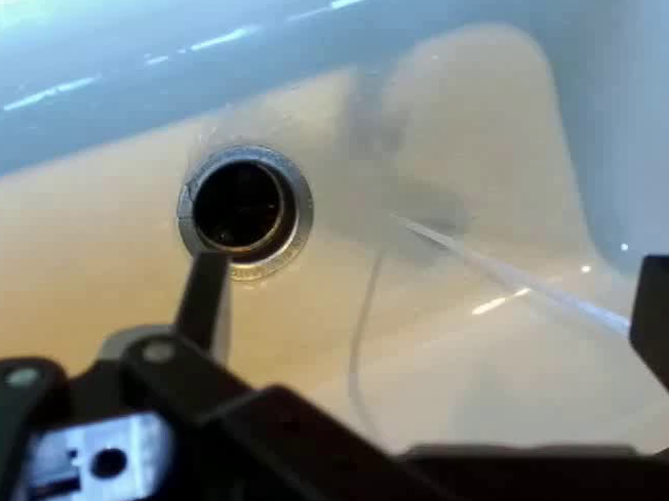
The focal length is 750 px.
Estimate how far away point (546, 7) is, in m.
0.631
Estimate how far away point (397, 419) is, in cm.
60.9
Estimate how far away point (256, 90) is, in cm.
60.1
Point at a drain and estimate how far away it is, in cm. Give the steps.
Position in the image: (244, 199)
Edges: (193, 176), (302, 244)
Size in pixels = sqrt((302 - 193)**2 + (244 - 176)**2) = 128 px
Real size ~ 10.9 cm
Depth = focal length * real size / size in pixels = 750 * 10.9 / 128 = 63.9 cm
